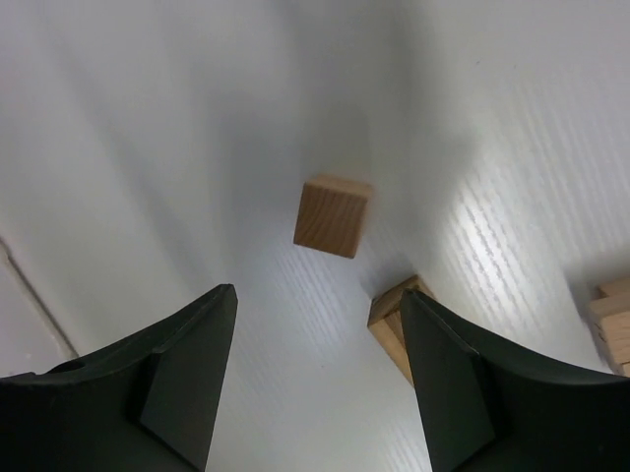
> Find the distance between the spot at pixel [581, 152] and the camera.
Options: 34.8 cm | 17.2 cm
17.2 cm
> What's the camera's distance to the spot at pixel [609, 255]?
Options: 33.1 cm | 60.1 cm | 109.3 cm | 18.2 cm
18.2 cm
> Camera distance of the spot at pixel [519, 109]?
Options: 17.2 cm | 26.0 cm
17.2 cm
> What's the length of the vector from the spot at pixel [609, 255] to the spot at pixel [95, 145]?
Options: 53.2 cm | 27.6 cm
27.6 cm
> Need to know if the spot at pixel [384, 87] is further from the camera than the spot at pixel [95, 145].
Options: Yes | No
No
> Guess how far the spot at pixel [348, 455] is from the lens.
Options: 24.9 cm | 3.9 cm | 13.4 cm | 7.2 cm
24.9 cm
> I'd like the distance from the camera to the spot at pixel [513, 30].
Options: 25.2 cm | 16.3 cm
16.3 cm
